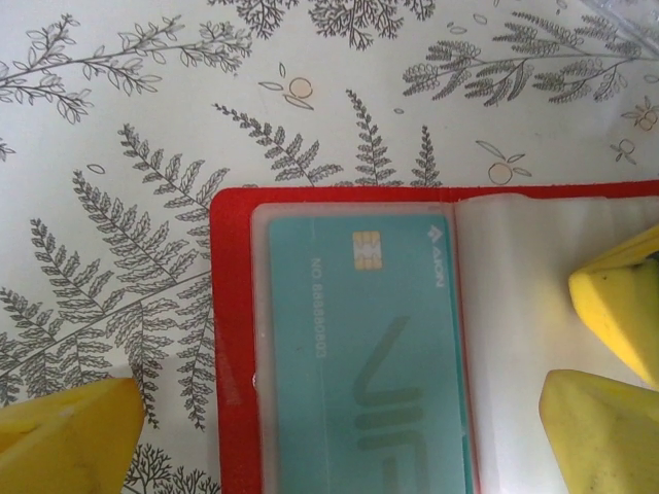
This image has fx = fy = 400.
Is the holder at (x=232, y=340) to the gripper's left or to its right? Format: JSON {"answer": "left"}
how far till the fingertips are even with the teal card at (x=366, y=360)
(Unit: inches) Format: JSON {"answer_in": 0.7}
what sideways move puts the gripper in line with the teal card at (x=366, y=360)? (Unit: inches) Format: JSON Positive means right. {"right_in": 0.3}
